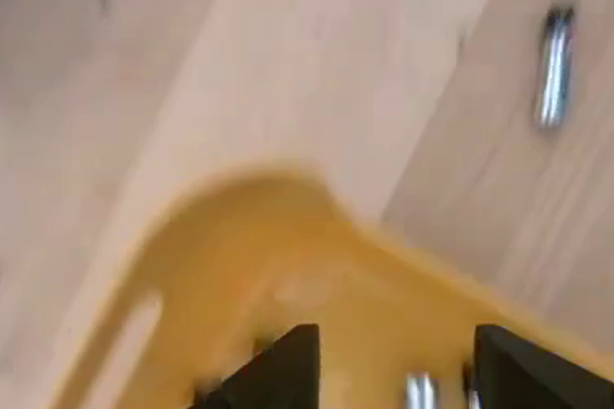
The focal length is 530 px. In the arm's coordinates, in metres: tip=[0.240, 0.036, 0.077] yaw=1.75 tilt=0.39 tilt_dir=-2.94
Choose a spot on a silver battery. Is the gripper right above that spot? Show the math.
Silver battery: at (422, 391)
Going straight down, the gripper lands at: (385, 319)
Gap right in the picture ≈ 0.013 m
Gap up in the picture ≈ -0.027 m
Picture right, in the arm's axes = (cos(yaw), sin(yaw)) = (cos(1.75), sin(1.75)) = (-0.178, 0.984)
Picture up, in the arm's axes = (-sin(yaw), cos(yaw)) = (-0.984, -0.178)
Move = gap right × picture right + gap up × picture up = 0.013 × (-0.178, 0.984) + (-0.027) × (-0.984, -0.178) = (0.024, 0.018) m
New position = tip + move = (0.240, 0.036) + (0.024, 0.018) = (0.264, 0.054) m
Distance to move = √(0.024² + 0.018²) = 0.030 m
Lined up (within 0.02 m)? 0.030 ≥ 0.02, so no
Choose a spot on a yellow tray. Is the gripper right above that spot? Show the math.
Yellow tray: at (256, 263)
Going straight down, the gripper lands at: (385, 319)
Gap right in the picture ≈ -0.050 m
Gap up in the picture ≈ 0.021 m
Picture right, in the arm's axes = (cos(yaw), sin(yaw)) = (cos(1.75), sin(1.75)) = (-0.178, 0.984)
Picture up, in the arm's axes = (-sin(yaw), cos(yaw)) = (-0.984, -0.178)
Move = gap right × picture right + gap up × picture up = -0.050 × (-0.178, 0.984) + 0.021 × (-0.984, -0.178) = (-0.012, -0.053) m
New position = tip + move = (0.240, 0.036) + (-0.012, -0.053) = (0.228, -0.017) m
Distance to move = √((-0.012)² + (-0.053)²) = 0.054 m
Lined up (within 0.02 m)? 0.054 ≥ 0.02, so no
